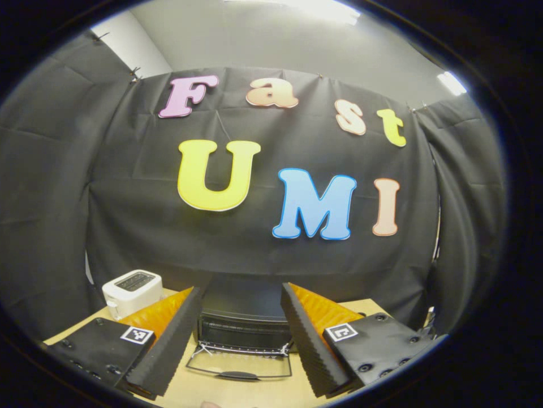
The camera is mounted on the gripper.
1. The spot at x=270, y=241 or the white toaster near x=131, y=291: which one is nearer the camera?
The white toaster near x=131, y=291.
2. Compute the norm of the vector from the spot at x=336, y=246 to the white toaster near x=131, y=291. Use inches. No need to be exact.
Roughly 32 inches in a straight line.
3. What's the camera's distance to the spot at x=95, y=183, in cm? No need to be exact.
It's roughly 57 centimetres from the lens.
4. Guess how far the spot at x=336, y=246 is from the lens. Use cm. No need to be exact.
Roughly 75 centimetres.
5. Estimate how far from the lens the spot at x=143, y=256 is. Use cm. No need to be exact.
64 centimetres from the camera.
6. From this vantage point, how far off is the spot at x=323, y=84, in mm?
744 millimetres, roughly.
